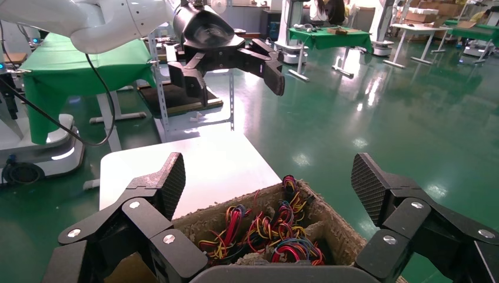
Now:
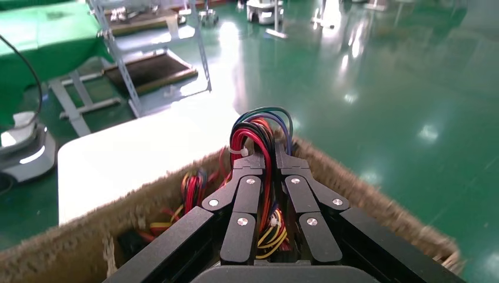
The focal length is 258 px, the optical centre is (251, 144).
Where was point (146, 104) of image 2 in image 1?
[172, 125]
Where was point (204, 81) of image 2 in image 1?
[227, 112]
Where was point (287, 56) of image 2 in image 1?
[305, 96]
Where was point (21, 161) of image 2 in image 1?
[52, 158]
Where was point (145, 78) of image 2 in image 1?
[174, 100]
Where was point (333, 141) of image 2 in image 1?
[339, 185]
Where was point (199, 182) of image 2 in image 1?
[240, 215]
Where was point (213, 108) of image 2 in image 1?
[237, 143]
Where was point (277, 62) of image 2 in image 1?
[295, 100]
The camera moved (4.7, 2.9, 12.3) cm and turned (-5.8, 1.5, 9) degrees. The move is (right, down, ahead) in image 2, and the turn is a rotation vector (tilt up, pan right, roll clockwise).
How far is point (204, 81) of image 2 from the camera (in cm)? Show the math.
In image 1: (227, 112)
Lens distortion: small
With the camera's turn undone = (227, 112) rotated by (5.8, -1.5, -9) degrees = (213, 90)
Shift in x = 213 - 204 = 9 px, too small to triangulate
Estimated depth ≈ 176.8 cm
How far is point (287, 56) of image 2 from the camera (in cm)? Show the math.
In image 1: (305, 96)
Lens distortion: small
With the camera's turn undone = (305, 96) rotated by (5.8, -1.5, -9) degrees = (289, 61)
Shift in y = 61 - 56 = 5 px, too small to triangulate
Estimated depth ≈ 304.5 cm
